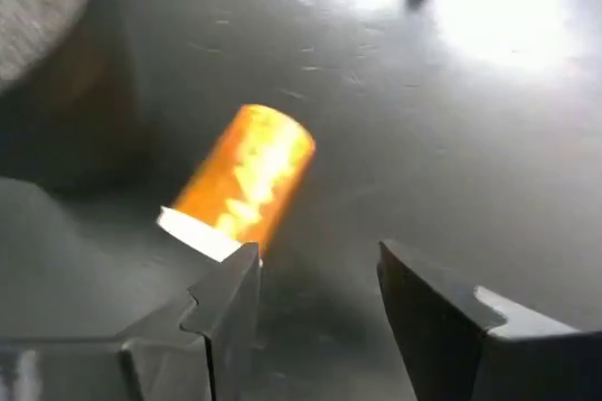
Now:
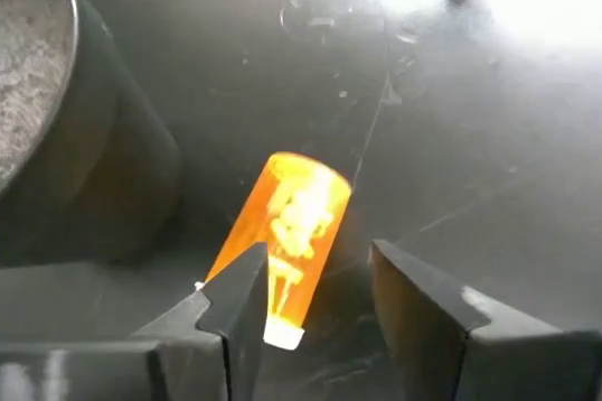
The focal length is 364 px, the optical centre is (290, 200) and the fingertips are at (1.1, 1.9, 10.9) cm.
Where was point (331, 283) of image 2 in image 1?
[280, 241]
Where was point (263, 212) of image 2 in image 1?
[229, 160]
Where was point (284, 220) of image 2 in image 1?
[248, 169]
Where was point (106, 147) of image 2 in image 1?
[100, 75]
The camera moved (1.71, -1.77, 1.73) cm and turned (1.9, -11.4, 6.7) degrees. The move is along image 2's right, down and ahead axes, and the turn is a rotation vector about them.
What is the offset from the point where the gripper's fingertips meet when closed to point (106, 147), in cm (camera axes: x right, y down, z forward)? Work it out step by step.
In image 1: (100, 75)
Lens distortion: small
Corrected for the turn = (100, 75) rotated by (-1.9, 11.4, -6.7) degrees = (175, 115)
Disparity in x = 175 − 106 = 69 px
Pixels from centre = 175 − 290 = -115 px
Depth = (focal length × move right − pixels from centre × move ahead) ÷ disparity = (364 × 1.71 − (-115) × 1.73) ÷ 69 = (622.44 − (-198.95)) ÷ 69 = 821.39 ÷ 69 = 11.9 cm
Right of the camera = (x − centre x) × depth ÷ focal length = (106 − 290) × 11.9 ÷ 364 = -6.0 cm
Down from the camera = (y − centre y) × depth ÷ focal length = (147 − 200) × 11.9 ÷ 364 = -1.7 cm
Offset = (right, down, depth) − fingertips = (-6.0, -1.7, 11.9) − (1.1, 1.9, 10.9) = (-7.1, -3.6, 1.0) cm
Between the fingers? no
